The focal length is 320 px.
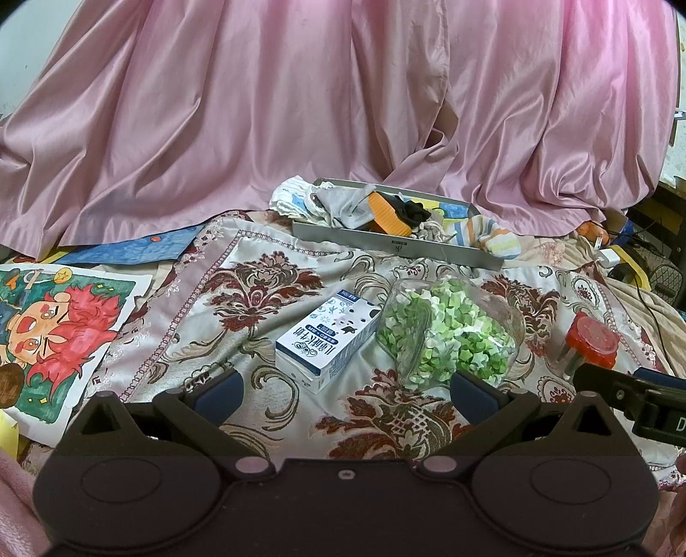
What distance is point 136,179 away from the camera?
409 millimetres

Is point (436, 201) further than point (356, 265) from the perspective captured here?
Yes

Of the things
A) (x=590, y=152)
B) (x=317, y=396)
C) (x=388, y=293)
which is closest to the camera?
(x=317, y=396)

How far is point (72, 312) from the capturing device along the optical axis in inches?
11.17

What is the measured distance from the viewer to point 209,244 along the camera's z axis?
421mm

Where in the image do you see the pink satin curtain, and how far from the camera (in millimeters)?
[299, 107], 594 millimeters

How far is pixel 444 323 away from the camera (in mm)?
286

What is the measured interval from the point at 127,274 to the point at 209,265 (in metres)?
0.118

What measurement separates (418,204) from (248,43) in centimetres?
48.3

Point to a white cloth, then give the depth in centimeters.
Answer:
(291, 197), 49.3 centimeters

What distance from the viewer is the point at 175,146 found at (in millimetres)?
475

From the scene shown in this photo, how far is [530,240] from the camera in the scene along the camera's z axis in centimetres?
63.4

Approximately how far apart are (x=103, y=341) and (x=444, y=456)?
33.7 cm

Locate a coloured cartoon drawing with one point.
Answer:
[56,334]

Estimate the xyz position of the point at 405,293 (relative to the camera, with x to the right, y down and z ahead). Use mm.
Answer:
(58, -2, 315)

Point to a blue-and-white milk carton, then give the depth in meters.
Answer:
[327, 338], 0.292 meters

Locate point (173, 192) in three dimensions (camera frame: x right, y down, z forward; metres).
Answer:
(-0.306, -0.184, 0.493)

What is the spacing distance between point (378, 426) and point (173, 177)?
1.684 feet

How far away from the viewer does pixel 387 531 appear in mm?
42

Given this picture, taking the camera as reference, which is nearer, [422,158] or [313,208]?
[313,208]

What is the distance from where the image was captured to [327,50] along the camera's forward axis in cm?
52.5

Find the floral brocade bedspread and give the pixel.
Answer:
(240, 300)
